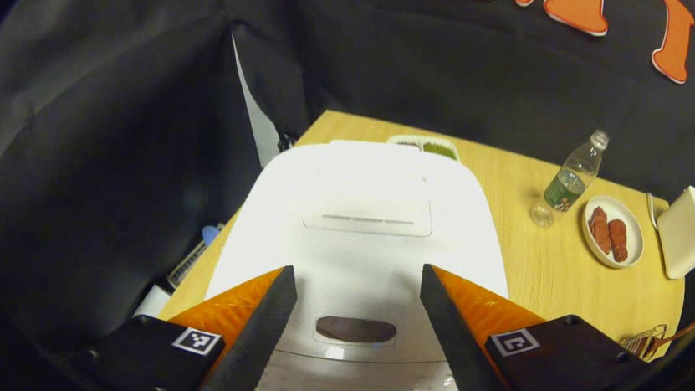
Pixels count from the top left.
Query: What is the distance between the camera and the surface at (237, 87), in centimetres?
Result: 87.6
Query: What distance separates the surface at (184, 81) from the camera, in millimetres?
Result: 626
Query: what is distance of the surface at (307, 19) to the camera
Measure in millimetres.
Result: 584
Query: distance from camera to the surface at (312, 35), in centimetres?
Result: 62.5
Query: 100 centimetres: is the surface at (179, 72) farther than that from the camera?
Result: No
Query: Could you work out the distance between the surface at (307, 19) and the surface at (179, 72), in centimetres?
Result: 41.2
